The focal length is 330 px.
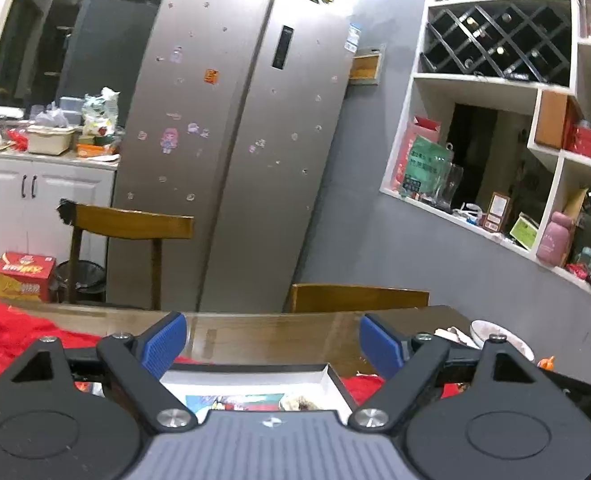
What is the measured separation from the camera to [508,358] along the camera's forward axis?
82 millimetres

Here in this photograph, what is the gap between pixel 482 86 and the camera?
3.249ft

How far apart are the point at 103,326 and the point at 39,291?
1.19 metres

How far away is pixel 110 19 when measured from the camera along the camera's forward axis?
1466mm

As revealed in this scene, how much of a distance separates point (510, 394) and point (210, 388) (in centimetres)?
39.7

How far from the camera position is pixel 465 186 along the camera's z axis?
48.42 inches

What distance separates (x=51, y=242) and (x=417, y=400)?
1854mm

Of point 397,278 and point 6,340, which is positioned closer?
point 6,340

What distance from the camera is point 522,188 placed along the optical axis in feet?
3.20

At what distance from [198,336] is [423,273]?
89.0 centimetres

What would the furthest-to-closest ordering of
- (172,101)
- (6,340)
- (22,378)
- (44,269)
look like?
(44,269), (172,101), (6,340), (22,378)

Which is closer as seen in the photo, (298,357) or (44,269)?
(298,357)

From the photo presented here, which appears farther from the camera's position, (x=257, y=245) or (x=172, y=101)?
(x=257, y=245)

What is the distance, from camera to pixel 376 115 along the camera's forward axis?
143.2 centimetres

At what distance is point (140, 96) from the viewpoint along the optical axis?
3.580ft

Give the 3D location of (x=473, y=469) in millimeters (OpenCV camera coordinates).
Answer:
(31, 39, 42)

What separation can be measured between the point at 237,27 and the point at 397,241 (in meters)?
1.07

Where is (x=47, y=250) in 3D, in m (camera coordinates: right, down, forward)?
(-1.294, 0.053, 1.407)

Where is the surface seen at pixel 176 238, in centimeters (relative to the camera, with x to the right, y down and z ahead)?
(-38.0, -0.6, 103.5)

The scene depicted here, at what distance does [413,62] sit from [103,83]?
167.2cm

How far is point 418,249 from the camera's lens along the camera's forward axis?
1192 mm

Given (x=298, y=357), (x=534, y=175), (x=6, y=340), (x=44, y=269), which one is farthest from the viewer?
(x=44, y=269)

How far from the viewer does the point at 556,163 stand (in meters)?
0.77
